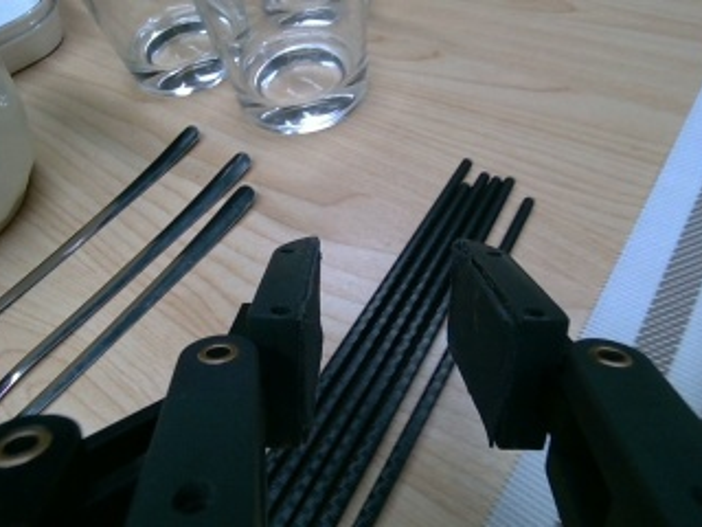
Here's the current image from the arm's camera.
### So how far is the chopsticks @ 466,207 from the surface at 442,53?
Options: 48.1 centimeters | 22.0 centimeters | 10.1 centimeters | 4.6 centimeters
10.1 centimeters

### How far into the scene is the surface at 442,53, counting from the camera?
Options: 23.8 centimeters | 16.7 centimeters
23.8 centimeters

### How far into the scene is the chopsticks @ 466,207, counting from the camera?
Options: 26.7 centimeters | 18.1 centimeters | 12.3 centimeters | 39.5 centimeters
18.1 centimeters

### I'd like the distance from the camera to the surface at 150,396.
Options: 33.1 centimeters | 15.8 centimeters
15.8 centimeters

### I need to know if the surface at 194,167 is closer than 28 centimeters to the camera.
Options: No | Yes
Yes

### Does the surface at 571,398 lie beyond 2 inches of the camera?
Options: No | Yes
Yes

